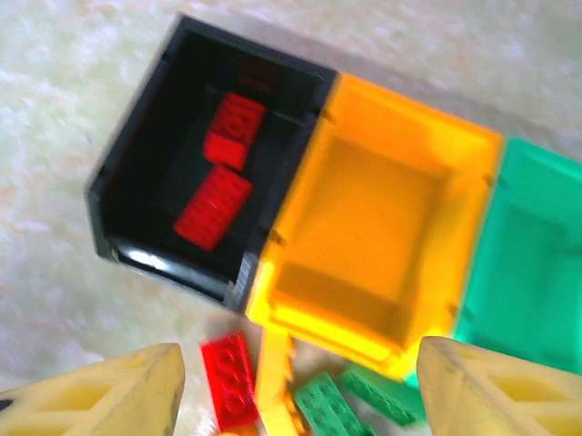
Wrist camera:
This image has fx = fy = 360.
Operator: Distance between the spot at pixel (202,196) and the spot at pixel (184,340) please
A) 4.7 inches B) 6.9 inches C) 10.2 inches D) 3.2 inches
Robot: A
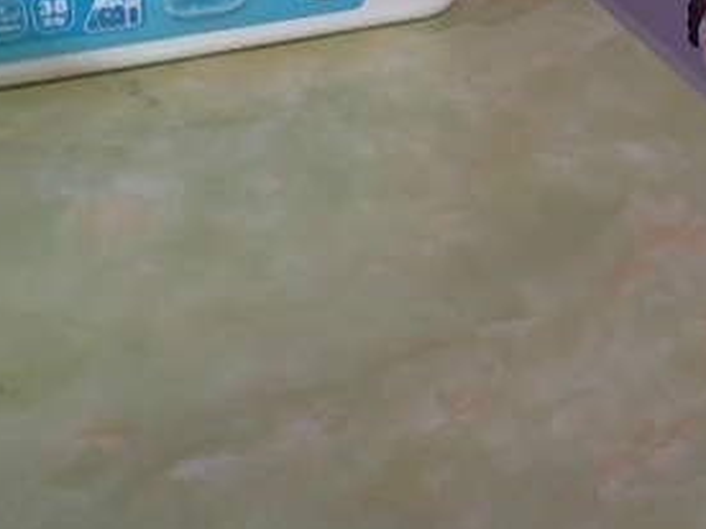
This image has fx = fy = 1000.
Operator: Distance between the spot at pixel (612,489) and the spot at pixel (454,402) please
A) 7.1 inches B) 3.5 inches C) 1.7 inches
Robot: C
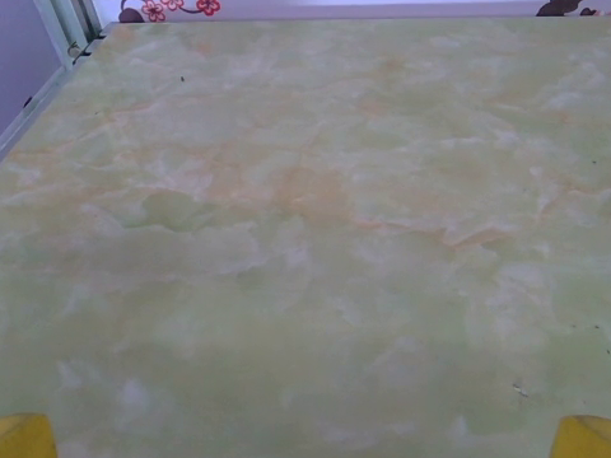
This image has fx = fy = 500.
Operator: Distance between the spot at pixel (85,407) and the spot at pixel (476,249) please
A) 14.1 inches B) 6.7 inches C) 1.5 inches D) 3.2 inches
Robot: B
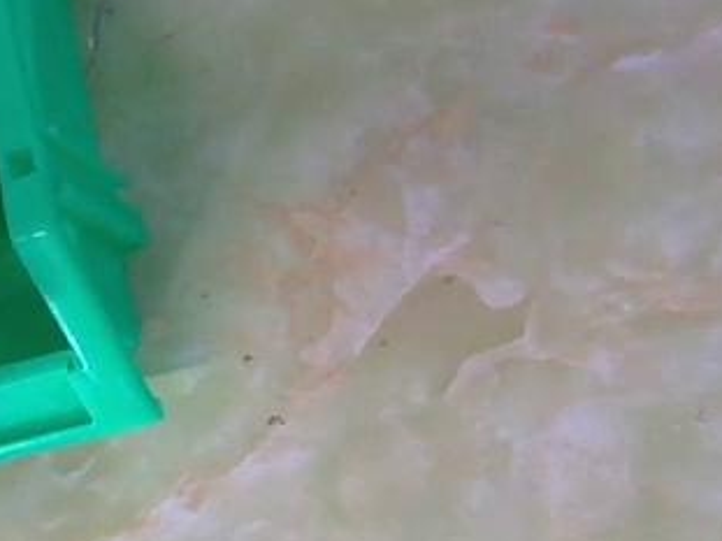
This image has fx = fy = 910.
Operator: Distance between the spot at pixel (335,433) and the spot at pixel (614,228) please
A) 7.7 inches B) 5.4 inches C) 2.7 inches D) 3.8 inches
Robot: D
